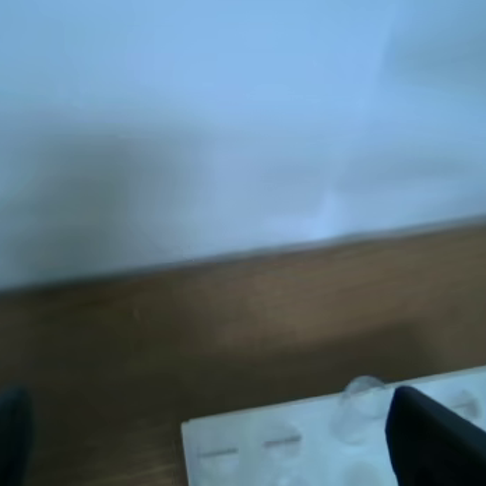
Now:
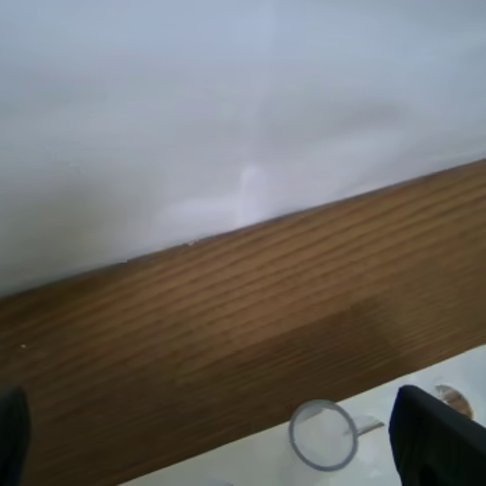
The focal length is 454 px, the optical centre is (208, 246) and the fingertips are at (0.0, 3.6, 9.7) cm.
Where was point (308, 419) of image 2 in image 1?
[357, 391]
